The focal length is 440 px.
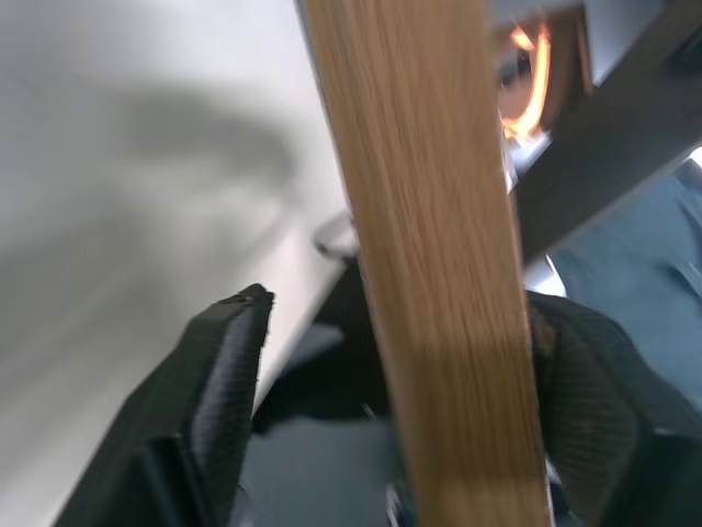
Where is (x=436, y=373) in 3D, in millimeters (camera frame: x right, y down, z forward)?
(15, 19, 77)

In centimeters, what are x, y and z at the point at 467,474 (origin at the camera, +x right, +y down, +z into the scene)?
(2.2, 3.9, 8.1)

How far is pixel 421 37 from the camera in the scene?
0.067 meters

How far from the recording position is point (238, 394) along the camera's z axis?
7.9cm

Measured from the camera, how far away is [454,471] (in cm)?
8.1

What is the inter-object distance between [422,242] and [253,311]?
1.54 inches

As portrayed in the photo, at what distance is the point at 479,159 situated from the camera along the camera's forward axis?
0.071 metres

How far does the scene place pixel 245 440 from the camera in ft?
0.278

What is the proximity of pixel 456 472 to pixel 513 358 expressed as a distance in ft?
0.084

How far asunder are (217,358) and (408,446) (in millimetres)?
39

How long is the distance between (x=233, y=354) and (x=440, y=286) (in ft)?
0.126

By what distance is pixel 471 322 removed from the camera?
0.074 m

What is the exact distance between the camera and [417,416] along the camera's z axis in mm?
79

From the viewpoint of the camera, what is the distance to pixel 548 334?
82 millimetres

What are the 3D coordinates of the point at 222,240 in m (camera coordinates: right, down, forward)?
(-0.076, -0.014, 0.254)

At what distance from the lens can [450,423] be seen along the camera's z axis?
0.078 meters

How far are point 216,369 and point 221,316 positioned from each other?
0.014m
